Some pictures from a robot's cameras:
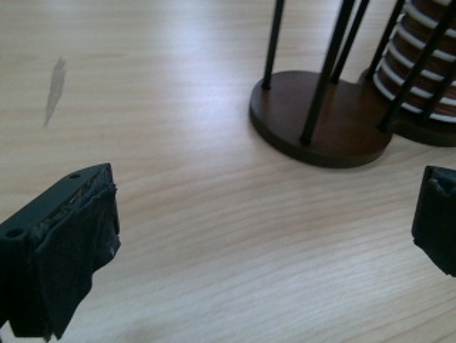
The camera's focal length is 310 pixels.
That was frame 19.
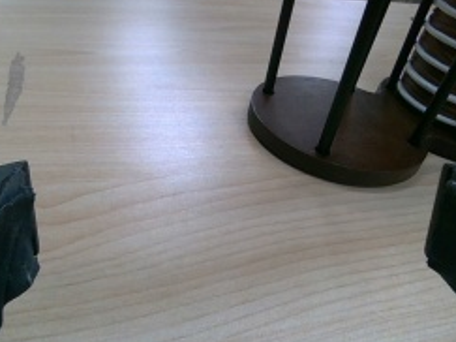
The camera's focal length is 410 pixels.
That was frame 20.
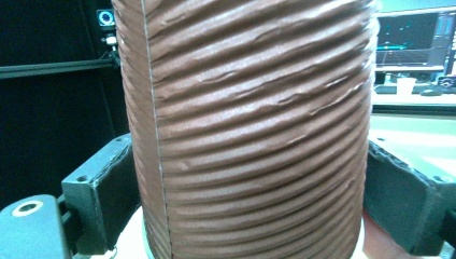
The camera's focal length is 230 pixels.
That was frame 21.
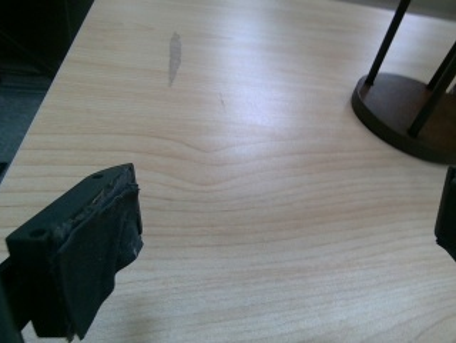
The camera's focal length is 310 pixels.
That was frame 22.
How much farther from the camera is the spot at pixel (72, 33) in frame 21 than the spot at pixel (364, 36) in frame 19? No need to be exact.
628 millimeters
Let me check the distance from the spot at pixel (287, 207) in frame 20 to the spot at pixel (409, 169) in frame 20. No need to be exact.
78 millimeters
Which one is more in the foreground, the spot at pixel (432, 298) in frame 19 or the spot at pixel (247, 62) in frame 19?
the spot at pixel (432, 298) in frame 19
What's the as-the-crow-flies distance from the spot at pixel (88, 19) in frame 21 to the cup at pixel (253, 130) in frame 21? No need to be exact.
1286 millimeters
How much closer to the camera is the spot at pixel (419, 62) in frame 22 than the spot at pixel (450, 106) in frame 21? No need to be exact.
827 millimeters
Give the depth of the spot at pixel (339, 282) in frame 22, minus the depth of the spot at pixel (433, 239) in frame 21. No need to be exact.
68 millimeters
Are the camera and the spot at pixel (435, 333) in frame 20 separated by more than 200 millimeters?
no
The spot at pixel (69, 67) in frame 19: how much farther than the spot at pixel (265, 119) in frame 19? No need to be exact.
42 millimeters
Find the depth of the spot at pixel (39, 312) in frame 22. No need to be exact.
63 millimeters
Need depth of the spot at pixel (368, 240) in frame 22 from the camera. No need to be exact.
147 millimeters
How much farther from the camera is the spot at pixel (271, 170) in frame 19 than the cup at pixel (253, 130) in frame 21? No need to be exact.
152 millimeters
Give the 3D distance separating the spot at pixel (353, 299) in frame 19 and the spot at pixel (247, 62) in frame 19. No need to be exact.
229 millimeters
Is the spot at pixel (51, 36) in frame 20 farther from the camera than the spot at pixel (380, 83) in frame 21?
no
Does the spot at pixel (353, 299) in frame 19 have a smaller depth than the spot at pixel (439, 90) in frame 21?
yes
